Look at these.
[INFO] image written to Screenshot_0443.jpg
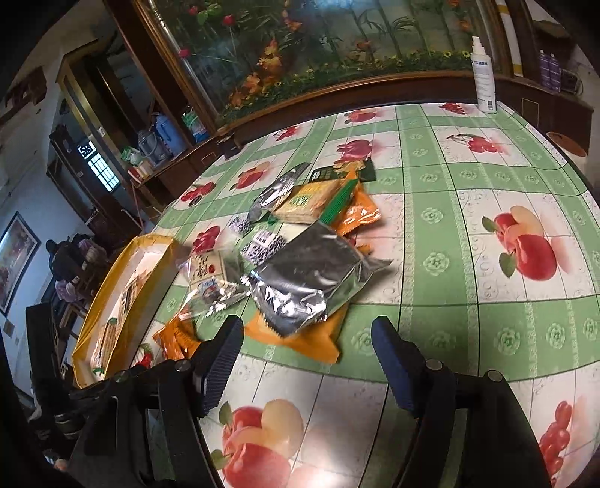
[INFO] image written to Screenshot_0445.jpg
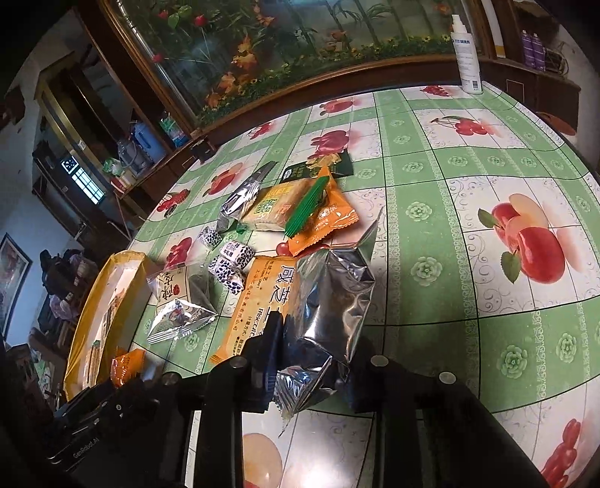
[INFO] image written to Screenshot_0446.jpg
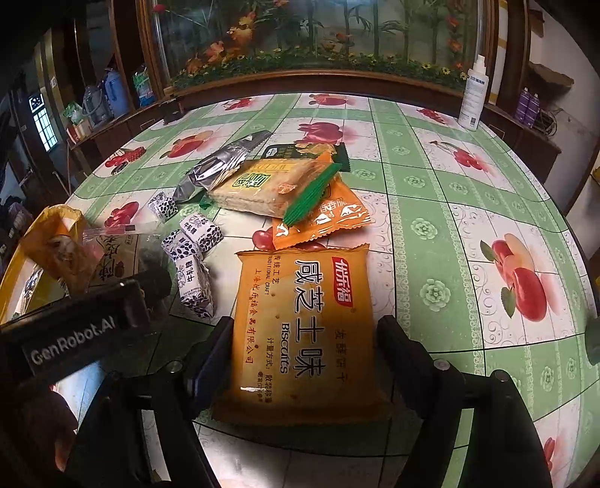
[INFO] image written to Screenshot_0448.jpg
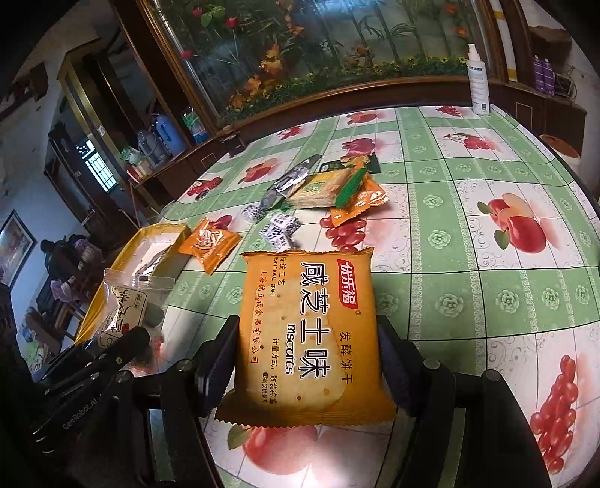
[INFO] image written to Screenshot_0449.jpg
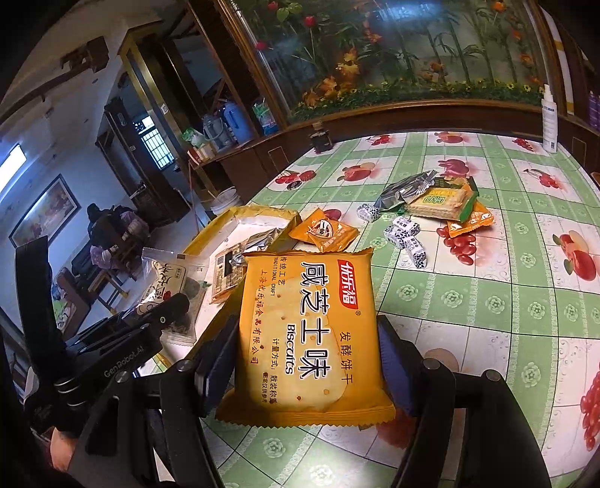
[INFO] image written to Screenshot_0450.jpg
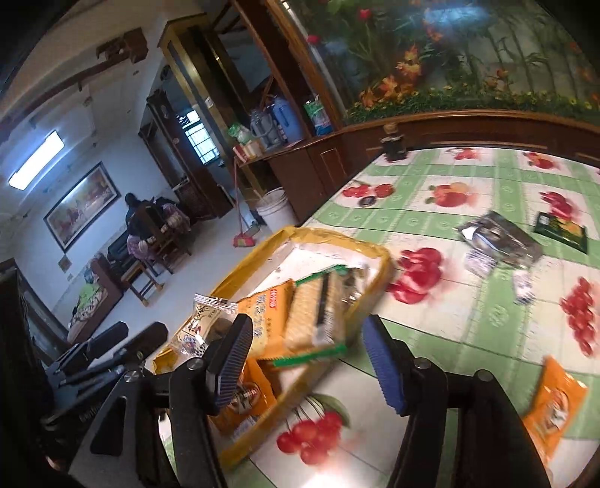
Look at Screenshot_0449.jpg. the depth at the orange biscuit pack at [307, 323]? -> roughly 104 mm
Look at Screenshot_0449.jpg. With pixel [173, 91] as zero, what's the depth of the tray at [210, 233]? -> roughly -1049 mm
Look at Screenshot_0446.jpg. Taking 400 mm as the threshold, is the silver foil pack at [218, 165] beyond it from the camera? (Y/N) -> N
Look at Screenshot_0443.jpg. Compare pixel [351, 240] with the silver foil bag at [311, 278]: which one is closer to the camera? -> the silver foil bag at [311, 278]
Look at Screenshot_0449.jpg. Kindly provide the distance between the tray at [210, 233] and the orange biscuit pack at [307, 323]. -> roughly 382 mm
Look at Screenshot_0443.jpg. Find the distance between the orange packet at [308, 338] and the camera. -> roughly 153 mm
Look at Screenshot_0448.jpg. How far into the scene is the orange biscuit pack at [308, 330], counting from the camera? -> roughly 101 mm
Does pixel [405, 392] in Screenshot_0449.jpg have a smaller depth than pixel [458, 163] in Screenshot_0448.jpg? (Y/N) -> Y
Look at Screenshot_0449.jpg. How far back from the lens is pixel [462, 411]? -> roughly 119 mm
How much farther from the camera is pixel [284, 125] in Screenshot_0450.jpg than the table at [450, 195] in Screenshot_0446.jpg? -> 1261 mm
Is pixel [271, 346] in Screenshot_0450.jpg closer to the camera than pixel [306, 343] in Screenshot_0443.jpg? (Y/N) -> N
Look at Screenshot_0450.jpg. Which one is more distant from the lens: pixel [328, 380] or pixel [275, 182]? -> pixel [275, 182]
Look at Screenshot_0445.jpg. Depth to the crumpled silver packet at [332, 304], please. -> roughly 89 mm
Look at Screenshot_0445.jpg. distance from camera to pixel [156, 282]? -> roughly 199 mm
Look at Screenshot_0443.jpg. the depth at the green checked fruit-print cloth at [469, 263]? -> roughly 153 mm
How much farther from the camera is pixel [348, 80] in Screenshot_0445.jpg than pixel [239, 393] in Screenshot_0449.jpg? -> 752 mm
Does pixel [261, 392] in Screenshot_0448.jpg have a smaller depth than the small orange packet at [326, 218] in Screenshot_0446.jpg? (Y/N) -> Y
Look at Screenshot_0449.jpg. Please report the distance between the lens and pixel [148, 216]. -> roughly 3618 mm
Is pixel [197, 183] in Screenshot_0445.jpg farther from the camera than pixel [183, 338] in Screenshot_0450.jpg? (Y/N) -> Y
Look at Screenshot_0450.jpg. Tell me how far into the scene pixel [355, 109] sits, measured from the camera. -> roughly 1167 mm
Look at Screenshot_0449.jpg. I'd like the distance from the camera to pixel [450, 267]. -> roughly 218 mm
